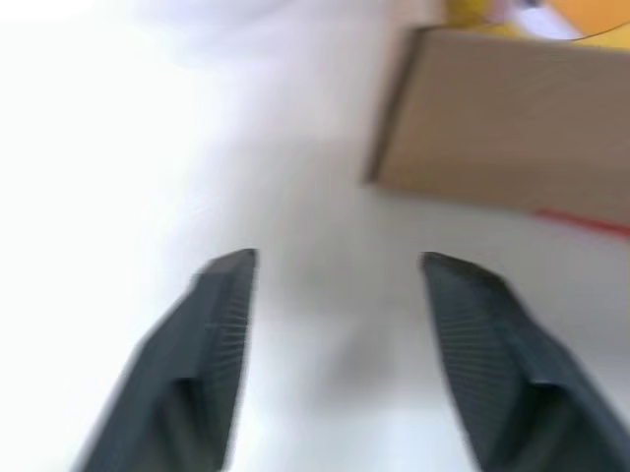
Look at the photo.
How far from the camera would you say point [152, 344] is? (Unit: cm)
The camera is separated from point [152, 344] by 6.5 cm.

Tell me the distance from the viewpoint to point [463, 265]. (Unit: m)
In camera coordinates, point [463, 265] has a depth of 0.084 m.

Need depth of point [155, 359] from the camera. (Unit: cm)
Point [155, 359] sits 6.2 cm from the camera.

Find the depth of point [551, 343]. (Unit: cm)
Measured from the camera, point [551, 343] is 6.2 cm away.

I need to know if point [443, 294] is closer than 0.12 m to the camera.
yes

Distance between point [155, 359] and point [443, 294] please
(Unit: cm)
In the real scene, point [155, 359] and point [443, 294] are separated by 6.1 cm, point to point.

